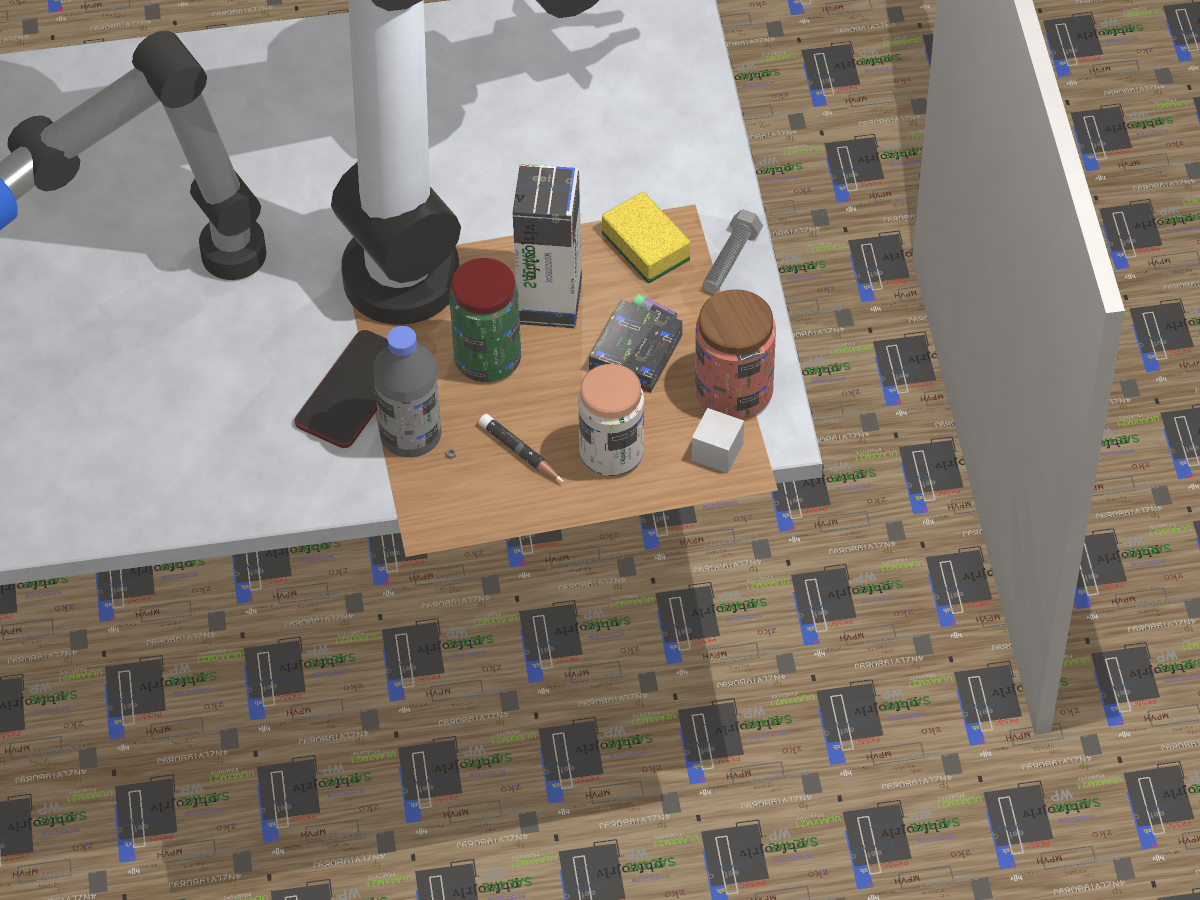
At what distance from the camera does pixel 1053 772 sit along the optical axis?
4358 millimetres

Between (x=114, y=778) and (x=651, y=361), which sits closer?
(x=651, y=361)

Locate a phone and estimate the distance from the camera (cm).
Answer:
(344, 394), 391.0 cm

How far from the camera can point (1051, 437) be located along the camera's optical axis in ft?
13.31

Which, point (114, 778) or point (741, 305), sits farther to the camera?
point (114, 778)

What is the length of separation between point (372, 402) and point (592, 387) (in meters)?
0.27

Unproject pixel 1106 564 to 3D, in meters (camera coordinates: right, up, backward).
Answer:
(0.641, -0.145, -4.532)

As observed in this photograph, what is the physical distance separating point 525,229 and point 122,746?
964 millimetres

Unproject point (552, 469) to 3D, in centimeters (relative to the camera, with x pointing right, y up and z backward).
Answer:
(-5.1, -2.1, -384.6)

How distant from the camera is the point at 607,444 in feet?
12.46

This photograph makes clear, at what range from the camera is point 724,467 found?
3.85 meters

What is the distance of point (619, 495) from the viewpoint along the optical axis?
383.8 cm

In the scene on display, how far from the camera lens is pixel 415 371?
3767mm

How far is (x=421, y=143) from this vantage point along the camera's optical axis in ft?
12.44

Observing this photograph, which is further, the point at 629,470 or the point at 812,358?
the point at 812,358

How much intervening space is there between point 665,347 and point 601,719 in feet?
2.19

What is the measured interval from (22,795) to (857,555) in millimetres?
1084

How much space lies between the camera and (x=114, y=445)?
3884mm
